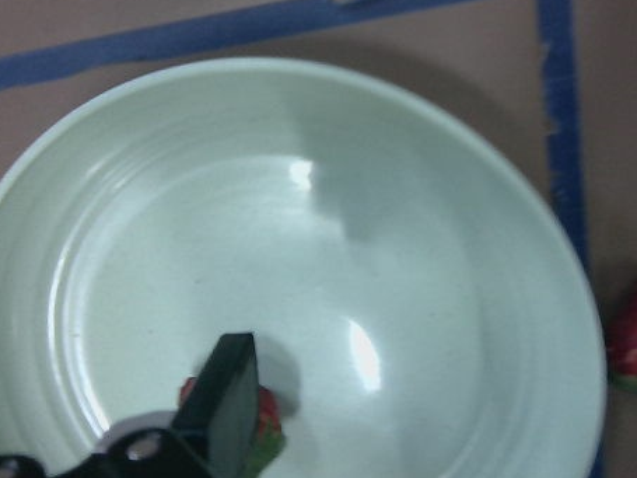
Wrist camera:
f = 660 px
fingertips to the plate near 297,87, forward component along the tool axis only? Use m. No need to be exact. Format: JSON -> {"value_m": 0.03}
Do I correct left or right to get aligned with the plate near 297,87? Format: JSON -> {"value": "left"}
